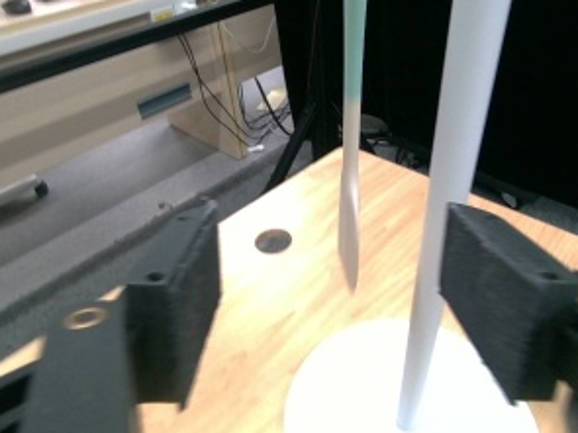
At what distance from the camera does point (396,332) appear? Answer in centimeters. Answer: 42.9 centimeters
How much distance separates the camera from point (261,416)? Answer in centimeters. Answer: 38.4 centimeters
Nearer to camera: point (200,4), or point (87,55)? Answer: Point (87,55)
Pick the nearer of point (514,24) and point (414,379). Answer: Point (414,379)
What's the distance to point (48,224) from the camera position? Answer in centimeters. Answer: 160.6 centimeters
